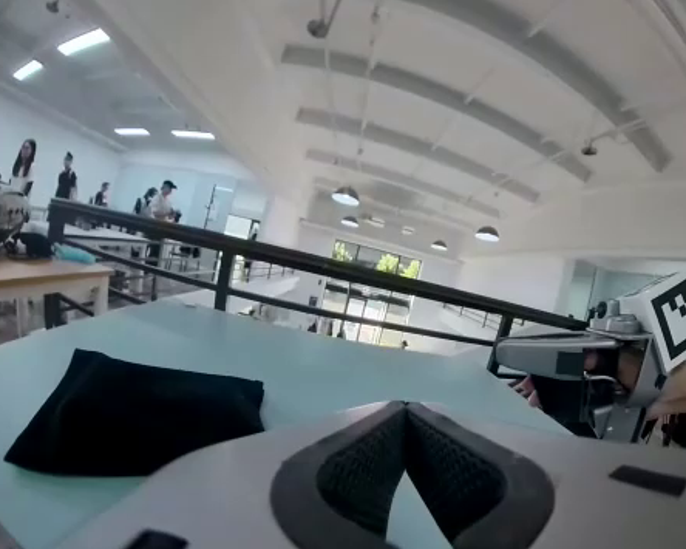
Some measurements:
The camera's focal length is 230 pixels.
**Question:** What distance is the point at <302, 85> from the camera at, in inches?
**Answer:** It's 140.2 in away.

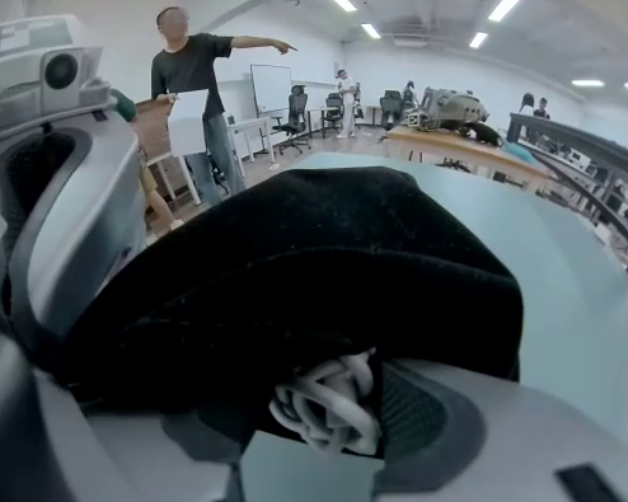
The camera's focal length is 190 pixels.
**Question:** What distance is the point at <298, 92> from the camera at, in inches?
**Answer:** It's 109.1 in away.

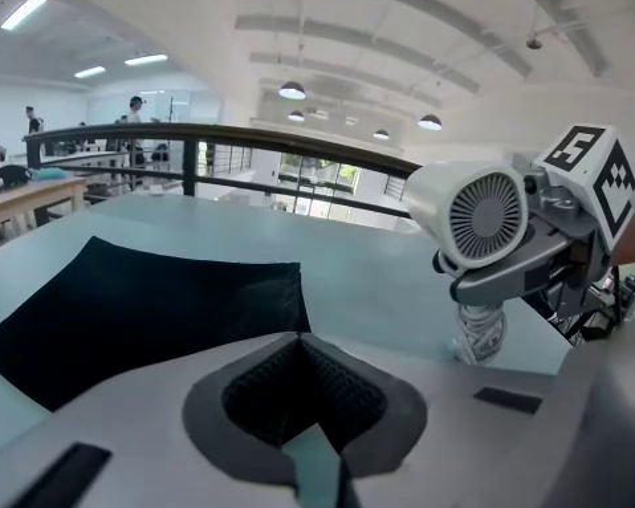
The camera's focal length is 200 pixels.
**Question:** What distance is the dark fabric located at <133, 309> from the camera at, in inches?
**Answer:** It's 6.8 in away.

